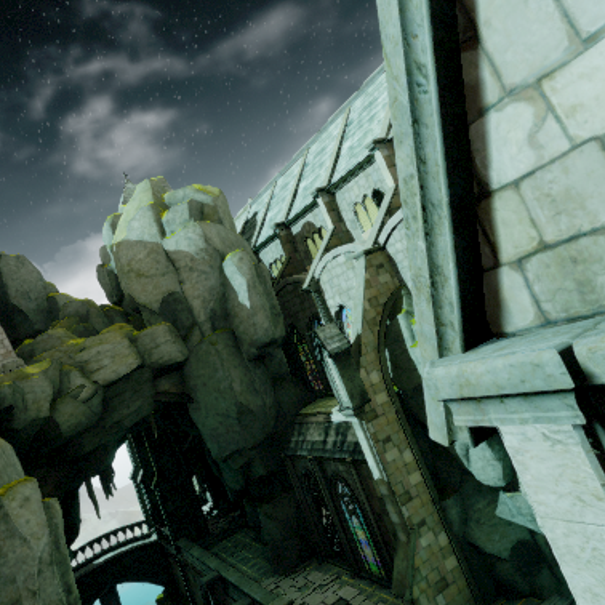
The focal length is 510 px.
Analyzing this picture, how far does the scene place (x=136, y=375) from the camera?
27439 millimetres

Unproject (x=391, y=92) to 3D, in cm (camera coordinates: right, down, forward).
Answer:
(44, -106, 247)

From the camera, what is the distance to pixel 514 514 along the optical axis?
22.1m

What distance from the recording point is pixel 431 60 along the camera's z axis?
227 cm

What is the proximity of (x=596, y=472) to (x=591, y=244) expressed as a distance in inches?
34.9

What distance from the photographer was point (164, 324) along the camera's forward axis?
2854 centimetres

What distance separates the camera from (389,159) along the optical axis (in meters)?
25.7

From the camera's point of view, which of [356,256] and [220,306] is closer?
[356,256]

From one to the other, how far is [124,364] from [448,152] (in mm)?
26251

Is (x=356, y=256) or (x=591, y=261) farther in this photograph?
(x=356, y=256)

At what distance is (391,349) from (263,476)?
474 inches

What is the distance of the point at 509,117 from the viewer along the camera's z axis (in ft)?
7.44

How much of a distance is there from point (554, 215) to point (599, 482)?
41.7 inches

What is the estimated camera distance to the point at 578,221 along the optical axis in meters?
2.21

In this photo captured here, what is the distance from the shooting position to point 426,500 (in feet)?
72.1

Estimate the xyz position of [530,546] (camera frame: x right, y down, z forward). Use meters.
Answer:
(8.67, 9.17, 21.98)

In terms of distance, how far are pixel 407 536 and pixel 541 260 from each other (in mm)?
21068

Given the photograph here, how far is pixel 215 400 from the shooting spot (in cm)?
2856

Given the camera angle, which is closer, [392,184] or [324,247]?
[392,184]

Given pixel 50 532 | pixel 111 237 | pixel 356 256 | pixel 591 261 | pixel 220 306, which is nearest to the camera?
pixel 591 261

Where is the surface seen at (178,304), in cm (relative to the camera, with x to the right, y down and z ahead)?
(-733, -3, 2965)

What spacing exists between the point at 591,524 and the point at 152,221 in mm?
30622

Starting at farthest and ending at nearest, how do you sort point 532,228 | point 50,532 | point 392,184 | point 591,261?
1. point 392,184
2. point 50,532
3. point 532,228
4. point 591,261
